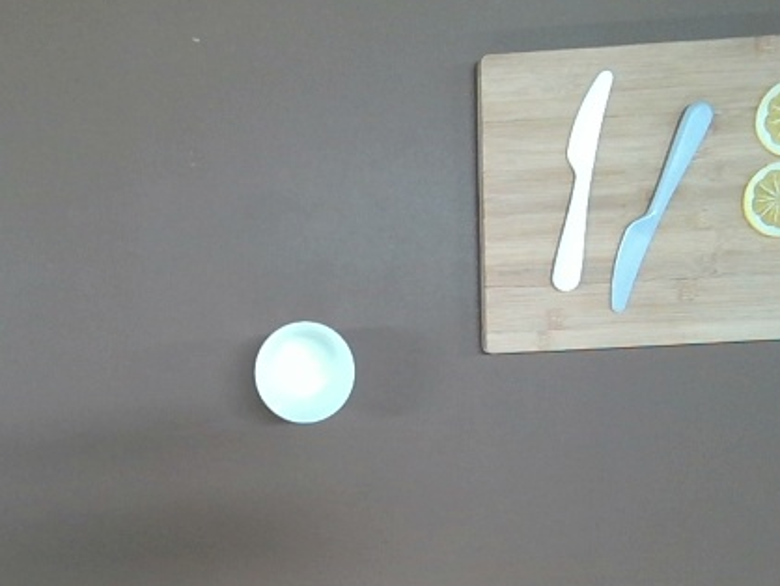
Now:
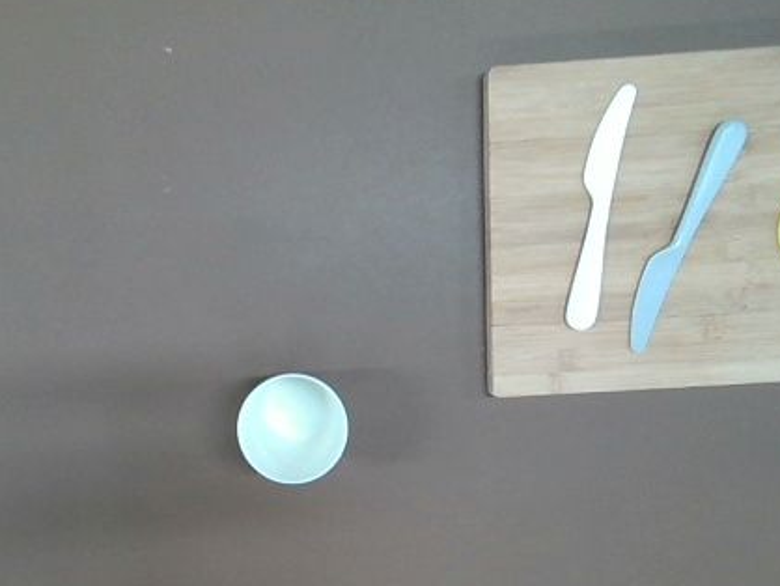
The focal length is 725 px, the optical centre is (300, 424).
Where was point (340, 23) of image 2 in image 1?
[349, 17]
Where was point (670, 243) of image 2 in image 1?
[646, 213]
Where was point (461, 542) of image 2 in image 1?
[459, 489]
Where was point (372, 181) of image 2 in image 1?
[377, 157]
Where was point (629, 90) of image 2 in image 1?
[607, 76]
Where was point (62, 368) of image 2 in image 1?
[95, 325]
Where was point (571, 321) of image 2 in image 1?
[558, 284]
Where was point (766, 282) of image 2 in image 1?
[733, 249]
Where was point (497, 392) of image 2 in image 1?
[490, 349]
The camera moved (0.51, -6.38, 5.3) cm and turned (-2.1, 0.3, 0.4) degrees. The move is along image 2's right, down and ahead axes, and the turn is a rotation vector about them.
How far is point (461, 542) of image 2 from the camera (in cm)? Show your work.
In image 1: (459, 489)
Lens distortion: small
Corrected for the turn = (459, 489) rotated by (2.1, -0.3, -0.4) degrees = (455, 461)
Disparity in y = 461 − 542 = -81 px
Pixels from centre = 461 − 424 = 37 px
Depth = (focal length × move down − pixels from centre × move ahead) ÷ disparity = (725 × (-6.38) − 37 × 5.3) ÷ (-81) = (-4625.5 − 196.1) ÷ (-81) = -4821.6 ÷ (-81) = 59.5 cm
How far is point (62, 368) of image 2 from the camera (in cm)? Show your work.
In image 1: (95, 325)
Lens distortion: small
Corrected for the turn = (95, 325) rotated by (2.1, -0.3, -0.4) degrees = (89, 299)
Disparity in y = 299 − 368 = -69 px
Pixels from centre = 299 − 424 = -125 px
Depth = (focal length × move down − pixels from centre × move ahead) ÷ disparity = (725 × (-6.38) − (-125) × 5.3) ÷ (-69) = (-4625.5 − (-662.5)) ÷ (-69) = -3963 ÷ (-69) = 57.4 cm
